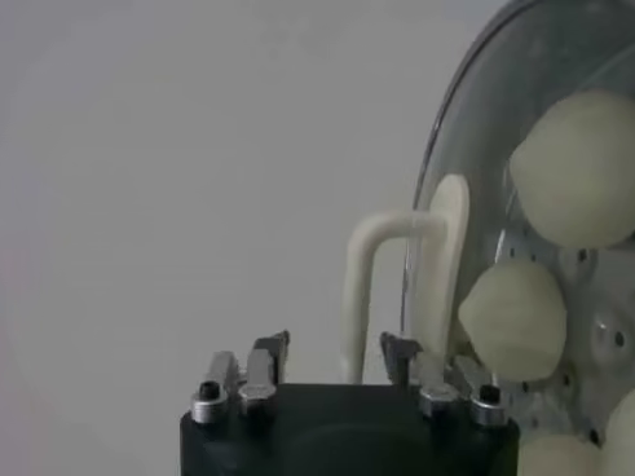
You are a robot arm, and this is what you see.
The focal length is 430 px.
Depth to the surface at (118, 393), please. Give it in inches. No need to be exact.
Around 22 in.
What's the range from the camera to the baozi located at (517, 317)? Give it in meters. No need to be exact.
About 0.27 m from the camera.
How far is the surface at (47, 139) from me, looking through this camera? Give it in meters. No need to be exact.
Somewhere near 0.52 m.
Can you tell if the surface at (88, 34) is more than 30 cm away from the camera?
yes
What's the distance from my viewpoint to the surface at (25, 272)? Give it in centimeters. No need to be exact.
Roughly 53 cm from the viewpoint.
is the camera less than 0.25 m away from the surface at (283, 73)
no
